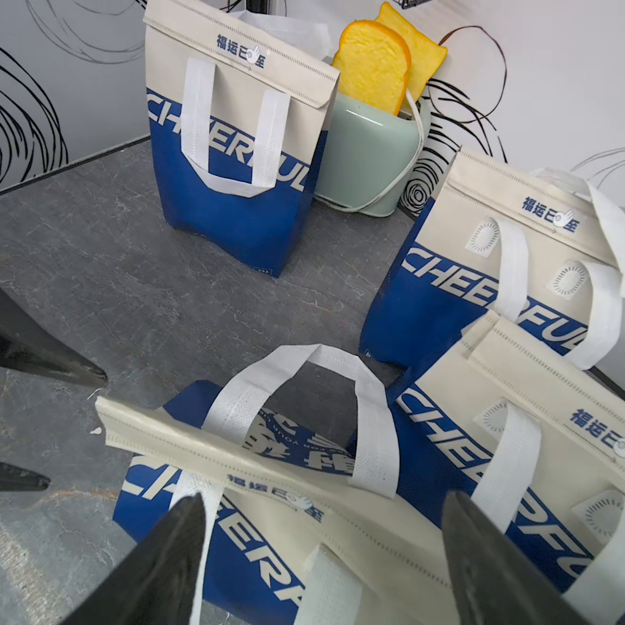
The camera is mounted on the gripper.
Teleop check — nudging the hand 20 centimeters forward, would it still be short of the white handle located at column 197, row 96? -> yes
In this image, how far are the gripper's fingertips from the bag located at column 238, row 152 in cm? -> 38.4 centimeters
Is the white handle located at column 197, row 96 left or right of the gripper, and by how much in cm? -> left 12.3 centimeters
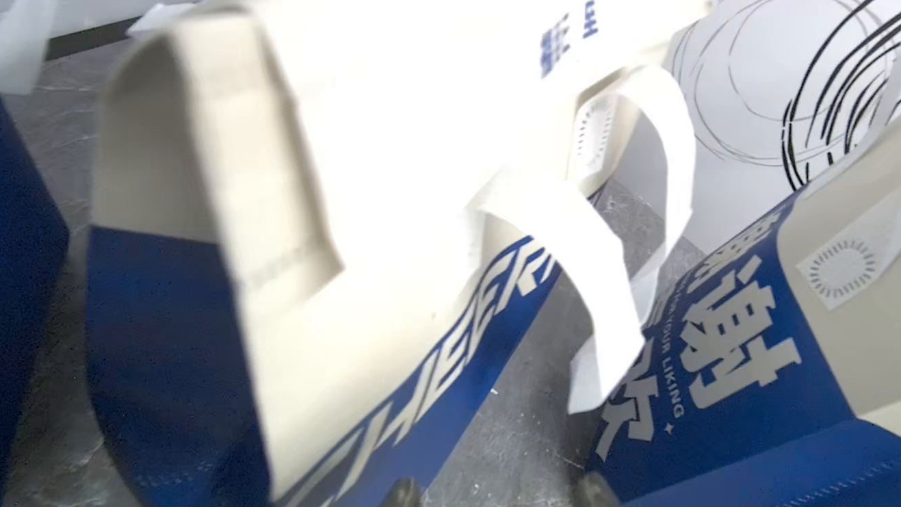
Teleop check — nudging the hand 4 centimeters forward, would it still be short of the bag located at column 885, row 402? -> yes
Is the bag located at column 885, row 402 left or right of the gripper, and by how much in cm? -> right 15.1 centimeters
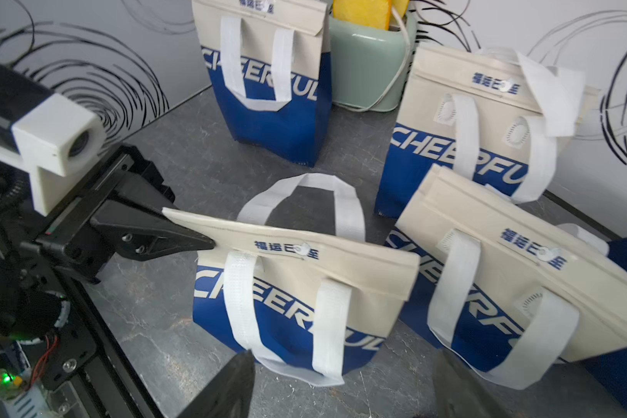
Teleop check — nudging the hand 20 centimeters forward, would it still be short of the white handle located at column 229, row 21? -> yes
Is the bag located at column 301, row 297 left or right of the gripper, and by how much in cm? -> left 3.6 centimeters
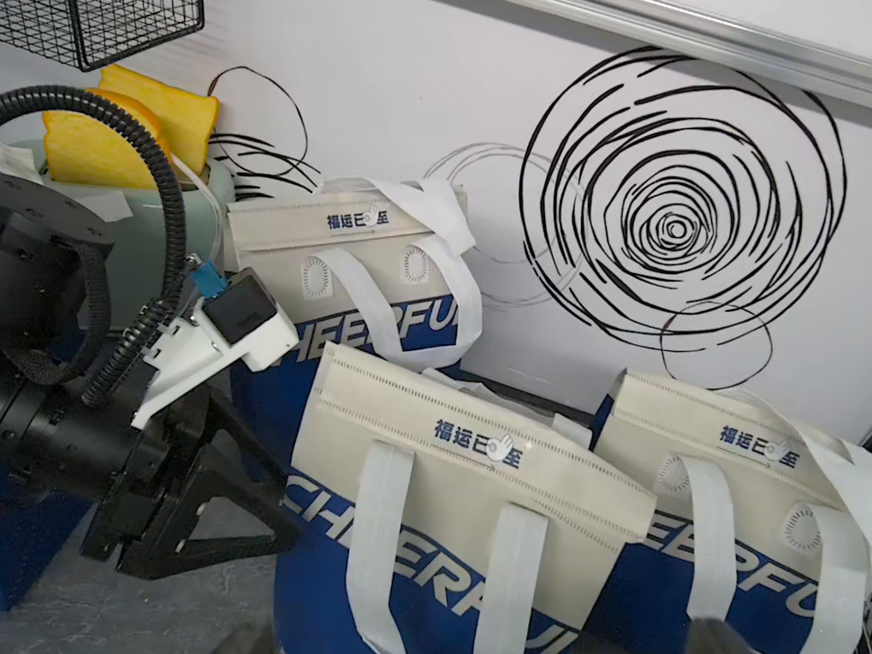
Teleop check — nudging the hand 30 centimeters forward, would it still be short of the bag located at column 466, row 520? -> no
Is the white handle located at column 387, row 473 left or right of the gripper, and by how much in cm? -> left 5.1 centimeters
